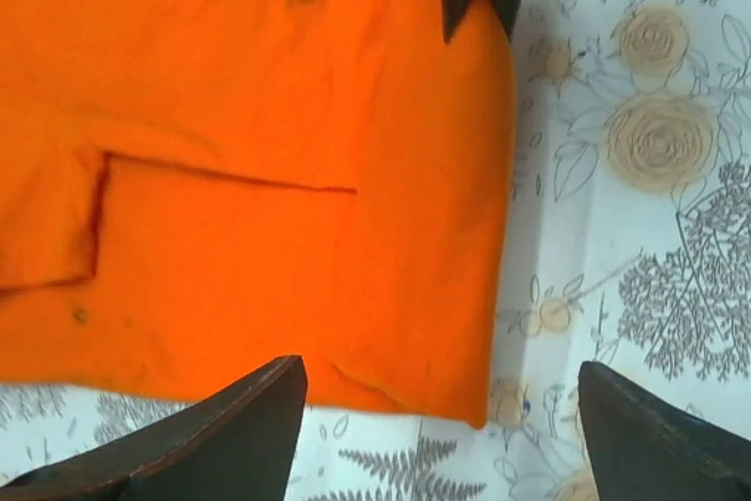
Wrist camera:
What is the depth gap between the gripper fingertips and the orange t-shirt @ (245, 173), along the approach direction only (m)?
0.117 meters.
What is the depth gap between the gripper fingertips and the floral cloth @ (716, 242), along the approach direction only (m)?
0.072 meters.
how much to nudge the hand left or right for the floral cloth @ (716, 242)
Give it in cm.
Right 10.1 centimeters.
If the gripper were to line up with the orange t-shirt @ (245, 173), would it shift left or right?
Left.
